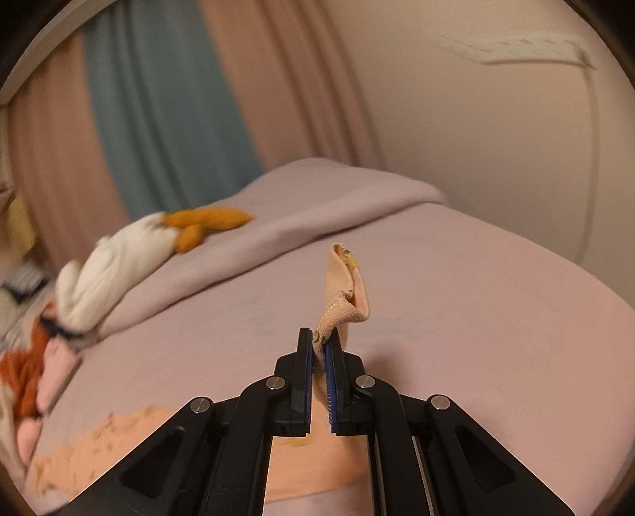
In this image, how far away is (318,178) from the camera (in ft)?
2.81

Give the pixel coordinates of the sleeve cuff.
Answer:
(349, 289)

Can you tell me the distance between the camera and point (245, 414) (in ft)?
0.20

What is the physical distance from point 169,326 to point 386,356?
0.47m

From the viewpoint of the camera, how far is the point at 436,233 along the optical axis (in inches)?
17.45

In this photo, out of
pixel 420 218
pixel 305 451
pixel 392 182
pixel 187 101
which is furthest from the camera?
pixel 187 101

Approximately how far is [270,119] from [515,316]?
1324 mm

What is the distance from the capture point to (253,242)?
550 millimetres

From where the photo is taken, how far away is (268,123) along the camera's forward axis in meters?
1.10

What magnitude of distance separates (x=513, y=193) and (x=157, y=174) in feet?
5.32

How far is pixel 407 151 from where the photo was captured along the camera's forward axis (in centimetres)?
111.3

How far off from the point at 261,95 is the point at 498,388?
4.708 ft

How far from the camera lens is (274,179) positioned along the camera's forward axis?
1.05 metres

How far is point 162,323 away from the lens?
0.50m

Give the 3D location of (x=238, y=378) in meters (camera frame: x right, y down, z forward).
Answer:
(-0.107, 0.143, 0.301)

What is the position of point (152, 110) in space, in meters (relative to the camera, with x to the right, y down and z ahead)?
(-0.856, -0.846, 0.848)

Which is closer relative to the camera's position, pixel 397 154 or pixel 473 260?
pixel 473 260

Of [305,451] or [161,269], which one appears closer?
[305,451]
